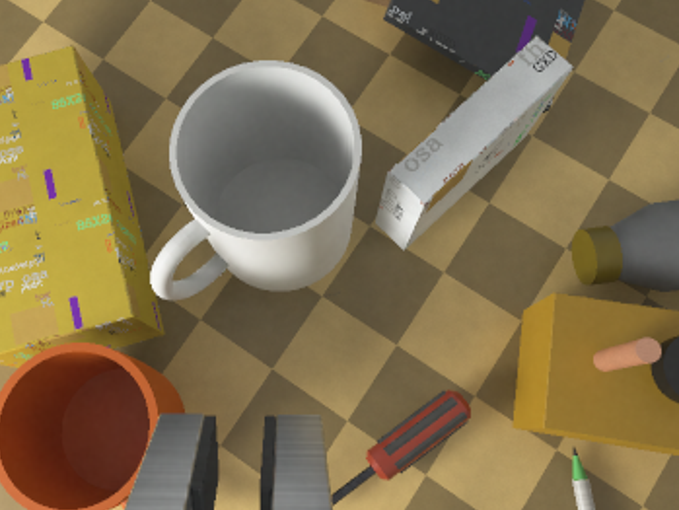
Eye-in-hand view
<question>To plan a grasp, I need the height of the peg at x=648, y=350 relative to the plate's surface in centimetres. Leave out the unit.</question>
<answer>4.2</answer>
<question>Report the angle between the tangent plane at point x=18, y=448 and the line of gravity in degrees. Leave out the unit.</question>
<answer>1</answer>
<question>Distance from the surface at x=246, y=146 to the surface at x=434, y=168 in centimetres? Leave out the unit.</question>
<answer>11.1</answer>
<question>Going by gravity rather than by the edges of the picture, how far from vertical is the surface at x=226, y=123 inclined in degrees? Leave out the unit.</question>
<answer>0</answer>
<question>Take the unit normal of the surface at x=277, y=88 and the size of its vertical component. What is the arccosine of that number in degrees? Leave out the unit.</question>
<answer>90</answer>
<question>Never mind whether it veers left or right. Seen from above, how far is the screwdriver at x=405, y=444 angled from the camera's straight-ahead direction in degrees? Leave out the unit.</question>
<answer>48</answer>
